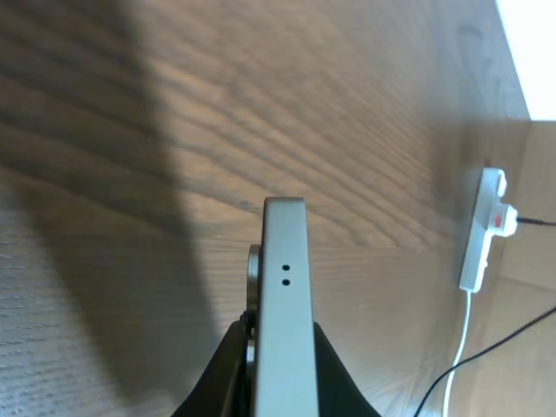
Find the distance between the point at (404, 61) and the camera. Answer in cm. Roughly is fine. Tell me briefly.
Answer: In this image, the depth of the point at (404, 61) is roughly 32 centimeters.
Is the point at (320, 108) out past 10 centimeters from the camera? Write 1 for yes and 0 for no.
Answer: 1
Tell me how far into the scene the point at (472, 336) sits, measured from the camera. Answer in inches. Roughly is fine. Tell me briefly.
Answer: The point at (472, 336) sits 32 inches from the camera.
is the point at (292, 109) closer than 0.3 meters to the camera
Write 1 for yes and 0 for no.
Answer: 1
